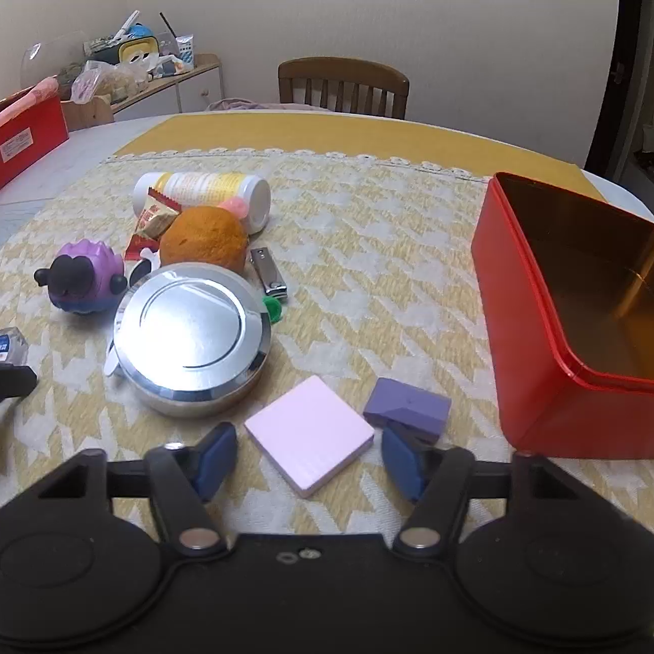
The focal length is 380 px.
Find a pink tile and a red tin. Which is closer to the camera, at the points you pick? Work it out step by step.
Pink tile: pixel (309, 433), depth ≈ 15.8 cm
Red tin: pixel (621, 302), depth ≈ 22.4 cm
Depths: 15.8 < 22.4
Closer to the camera: pink tile
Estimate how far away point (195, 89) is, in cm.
88.0
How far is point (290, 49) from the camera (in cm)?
92.0
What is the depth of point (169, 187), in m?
0.25
